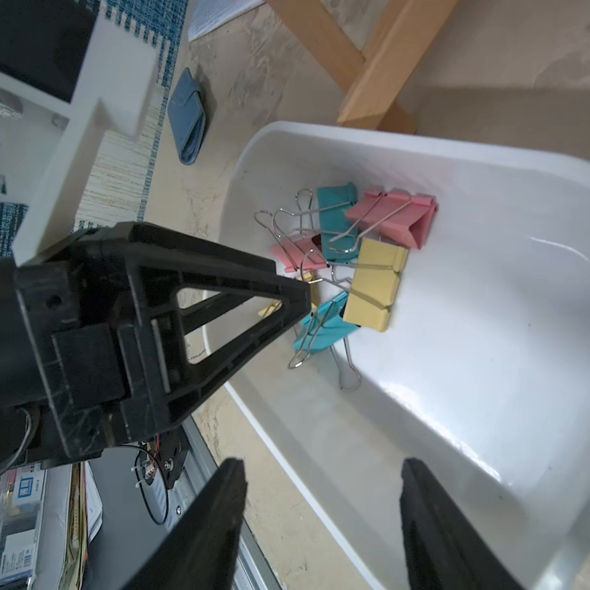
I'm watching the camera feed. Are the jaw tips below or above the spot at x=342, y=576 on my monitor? Above
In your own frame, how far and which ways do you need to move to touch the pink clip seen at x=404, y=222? Right: 0.046 metres, up: 0.036 metres and forward: 0.124 metres
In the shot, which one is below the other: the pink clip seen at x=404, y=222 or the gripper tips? The gripper tips
